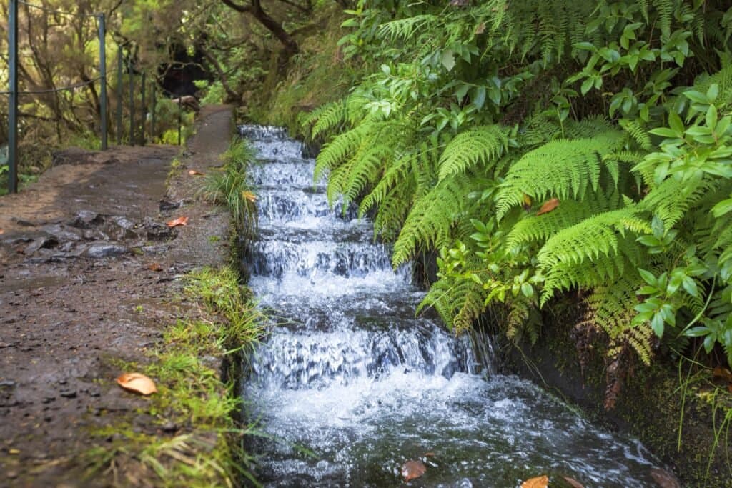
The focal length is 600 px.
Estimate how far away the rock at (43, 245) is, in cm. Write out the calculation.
Endpoints: (24, 251), (58, 240)
Physical span ~ 24.2 cm
Span in pixels = sqrt((58 - 24)**2 + (251 - 240)**2) = 36 px
Depth = focal length * physical span / span in pixels = 600 * 24.2 / 36 = 403.3 cm
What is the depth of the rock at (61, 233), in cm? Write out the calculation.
Endpoints: (43, 229), (78, 229)
Physical span ~ 25.6 cm
Span in pixels = 78 - 43 = 35 px
Depth = focal length * physical span / span in pixels = 600 * 25.6 / 35 = 438.9 cm
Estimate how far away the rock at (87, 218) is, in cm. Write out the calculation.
Endpoints: (74, 218), (104, 220)
Physical span ~ 23.8 cm
Span in pixels = sqrt((104 - 74)**2 + (220 - 218)**2) = 30 px
Depth = focal length * physical span / span in pixels = 600 * 23.8 / 30 = 476.0 cm
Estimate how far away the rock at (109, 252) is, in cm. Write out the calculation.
Endpoints: (84, 252), (129, 252)
Physical span ~ 29.3 cm
Span in pixels = 129 - 84 = 45 px
Depth = focal length * physical span / span in pixels = 600 * 29.3 / 45 = 390.7 cm
